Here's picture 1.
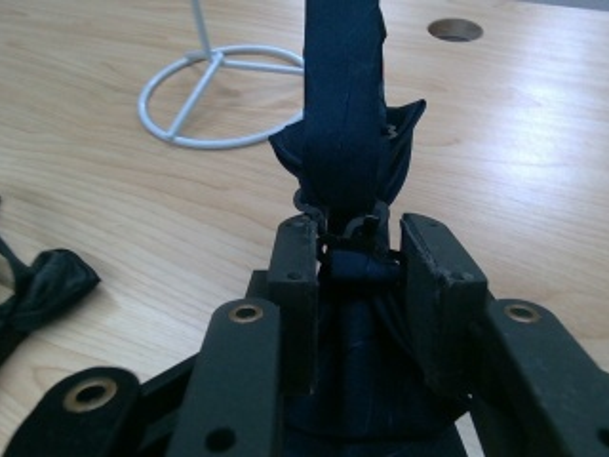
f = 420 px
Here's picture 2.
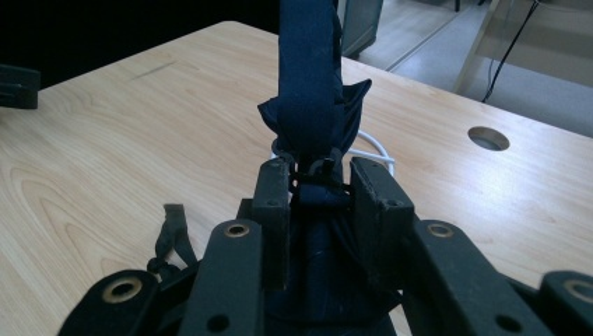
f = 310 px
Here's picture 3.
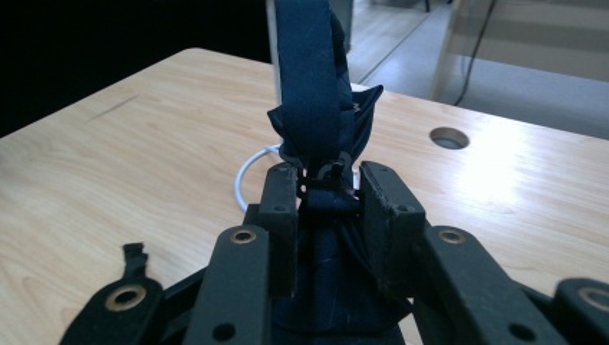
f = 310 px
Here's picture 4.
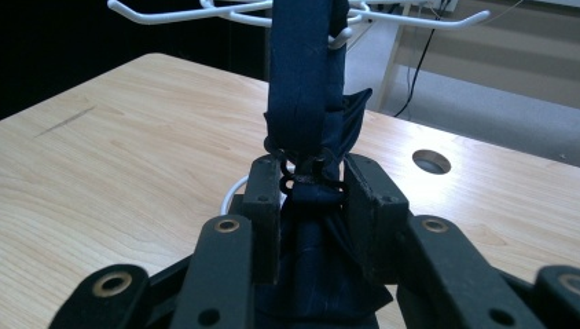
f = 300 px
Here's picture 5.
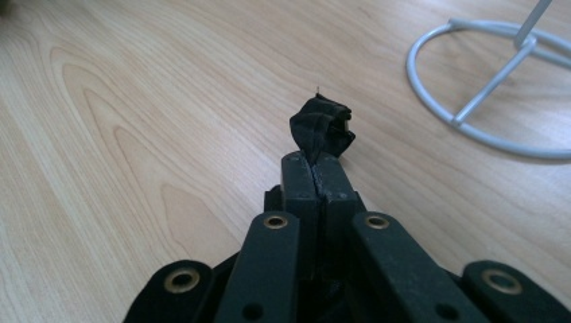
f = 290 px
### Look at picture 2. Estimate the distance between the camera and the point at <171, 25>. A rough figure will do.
Around 1.09 m

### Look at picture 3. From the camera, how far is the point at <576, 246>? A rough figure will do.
Around 0.28 m

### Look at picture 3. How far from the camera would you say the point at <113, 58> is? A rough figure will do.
Around 1.02 m

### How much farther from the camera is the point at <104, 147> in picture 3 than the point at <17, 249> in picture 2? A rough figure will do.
0.15 m

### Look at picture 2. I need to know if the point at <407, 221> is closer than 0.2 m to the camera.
Yep

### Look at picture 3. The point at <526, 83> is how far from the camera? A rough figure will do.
Around 1.76 m

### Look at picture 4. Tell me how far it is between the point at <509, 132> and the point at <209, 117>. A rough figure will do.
Around 1.74 m

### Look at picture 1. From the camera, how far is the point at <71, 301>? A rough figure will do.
Around 0.20 m

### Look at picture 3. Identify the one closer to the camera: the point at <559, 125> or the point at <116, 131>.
The point at <116, 131>

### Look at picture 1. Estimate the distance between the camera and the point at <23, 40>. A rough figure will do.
Around 0.40 m

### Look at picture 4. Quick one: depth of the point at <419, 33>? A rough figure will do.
Around 1.26 m

